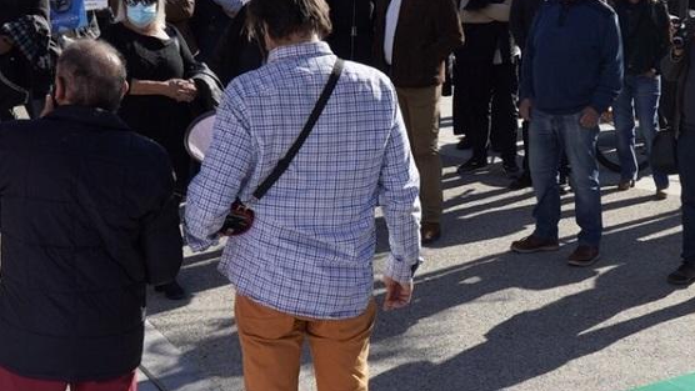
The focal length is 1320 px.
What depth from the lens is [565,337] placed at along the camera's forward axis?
6.87 meters

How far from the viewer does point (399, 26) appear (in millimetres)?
8274

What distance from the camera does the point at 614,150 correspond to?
11272 mm

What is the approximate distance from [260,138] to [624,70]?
606 cm

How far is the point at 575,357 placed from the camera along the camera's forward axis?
657 centimetres

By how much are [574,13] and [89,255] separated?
4533mm

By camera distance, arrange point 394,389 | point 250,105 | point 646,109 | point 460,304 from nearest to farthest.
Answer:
point 250,105
point 394,389
point 460,304
point 646,109

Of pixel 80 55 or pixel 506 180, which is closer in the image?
pixel 80 55

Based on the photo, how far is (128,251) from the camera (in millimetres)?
4110

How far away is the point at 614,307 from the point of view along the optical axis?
24.1 feet

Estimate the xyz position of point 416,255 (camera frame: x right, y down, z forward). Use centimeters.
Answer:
(23, 20, 438)

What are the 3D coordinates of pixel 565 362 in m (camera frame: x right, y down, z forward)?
(1.08, 0.83, 6.50)

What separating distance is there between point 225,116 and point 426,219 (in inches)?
183

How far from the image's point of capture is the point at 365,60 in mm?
9104

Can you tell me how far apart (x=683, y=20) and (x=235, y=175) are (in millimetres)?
7336

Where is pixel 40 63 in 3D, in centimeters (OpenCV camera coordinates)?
(-198, -86, 869)

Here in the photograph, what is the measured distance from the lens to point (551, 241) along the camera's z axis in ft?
27.9

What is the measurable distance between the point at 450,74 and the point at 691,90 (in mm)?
5488

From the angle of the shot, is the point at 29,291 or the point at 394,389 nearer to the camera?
the point at 29,291

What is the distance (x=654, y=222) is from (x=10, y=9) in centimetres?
464

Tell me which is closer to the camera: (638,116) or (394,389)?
(394,389)

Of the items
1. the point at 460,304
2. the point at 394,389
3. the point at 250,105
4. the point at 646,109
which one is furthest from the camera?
the point at 646,109

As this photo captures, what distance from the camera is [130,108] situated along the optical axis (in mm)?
7168
